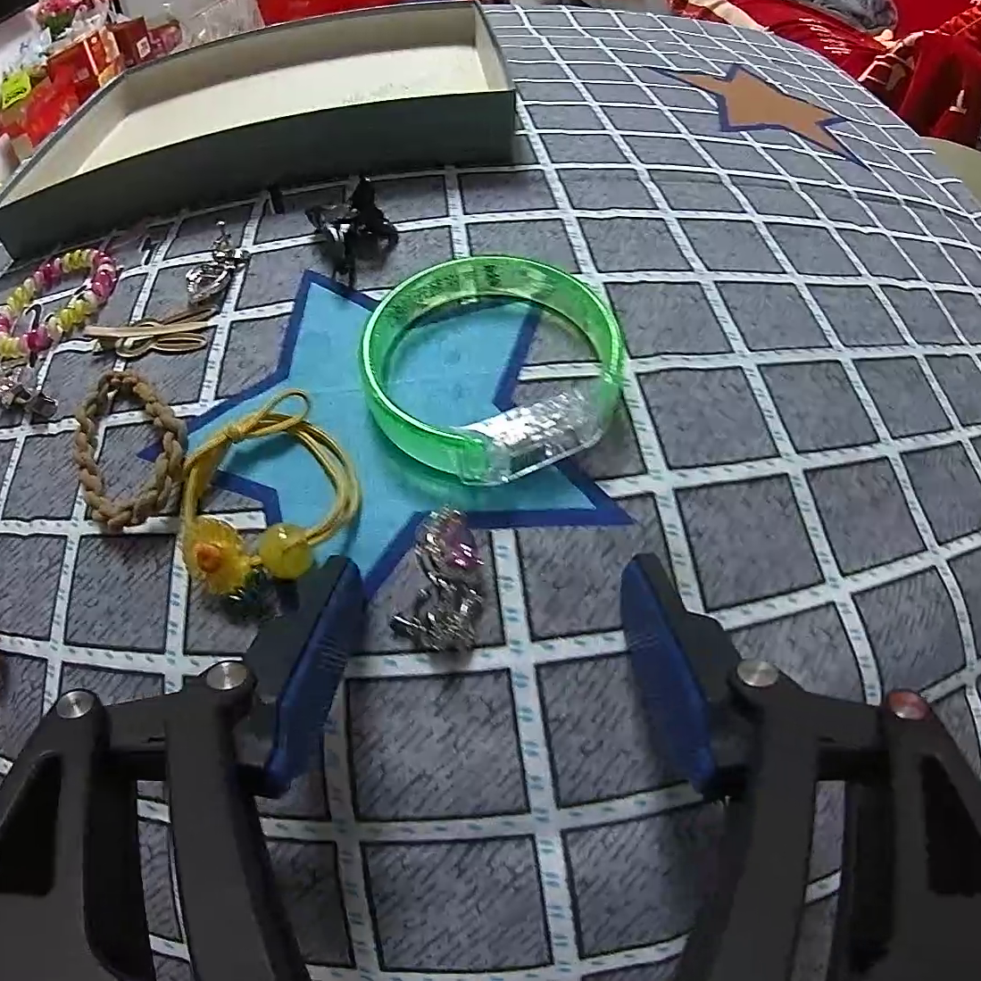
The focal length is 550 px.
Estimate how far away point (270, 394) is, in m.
0.158
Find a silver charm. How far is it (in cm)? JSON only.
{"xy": [446, 589], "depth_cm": 12.0}
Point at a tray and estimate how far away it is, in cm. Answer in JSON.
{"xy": [290, 134], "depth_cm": 20.1}
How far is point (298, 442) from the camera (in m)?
0.149
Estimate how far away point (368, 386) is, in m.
0.143
